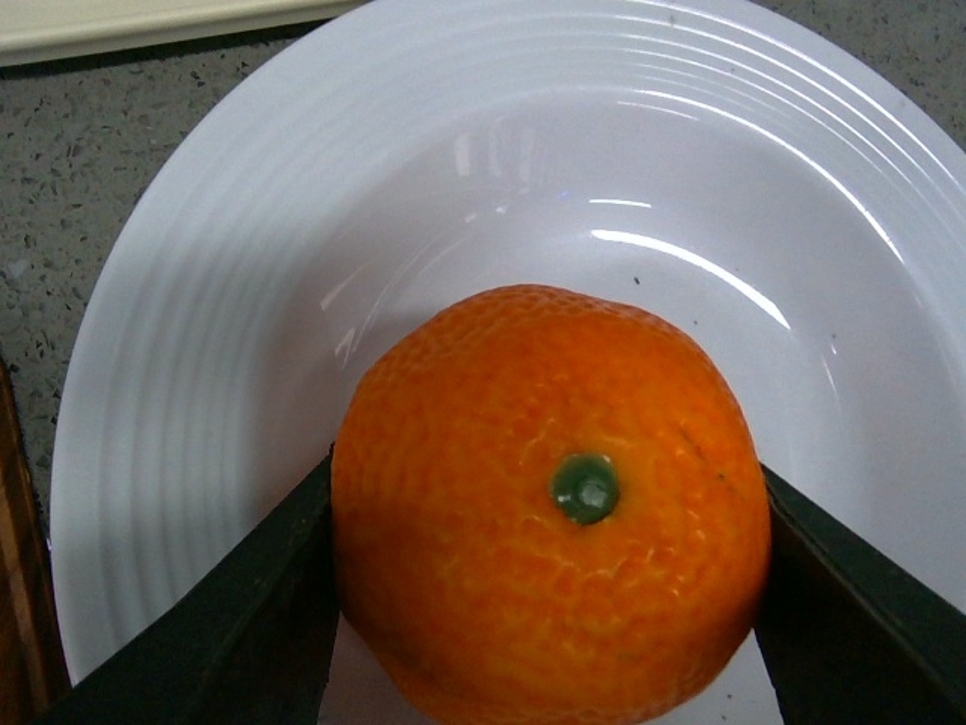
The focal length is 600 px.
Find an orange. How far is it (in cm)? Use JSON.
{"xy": [507, 612], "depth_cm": 6.9}
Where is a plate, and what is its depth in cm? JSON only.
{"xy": [692, 162], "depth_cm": 14.8}
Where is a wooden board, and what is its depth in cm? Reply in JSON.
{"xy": [35, 680], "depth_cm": 11.3}
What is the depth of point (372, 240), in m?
0.129
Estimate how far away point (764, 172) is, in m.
0.149
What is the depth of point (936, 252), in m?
0.141
